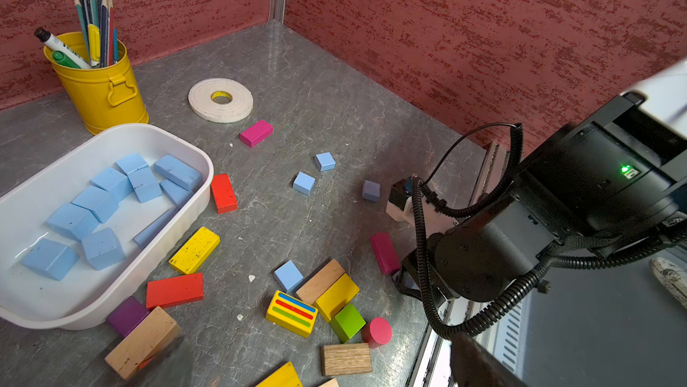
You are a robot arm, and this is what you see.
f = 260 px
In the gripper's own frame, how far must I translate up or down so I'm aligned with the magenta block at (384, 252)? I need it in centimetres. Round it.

17 down

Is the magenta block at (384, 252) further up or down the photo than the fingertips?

up

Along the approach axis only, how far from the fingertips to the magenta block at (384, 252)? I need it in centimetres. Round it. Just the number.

27

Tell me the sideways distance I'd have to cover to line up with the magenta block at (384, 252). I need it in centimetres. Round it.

10 right

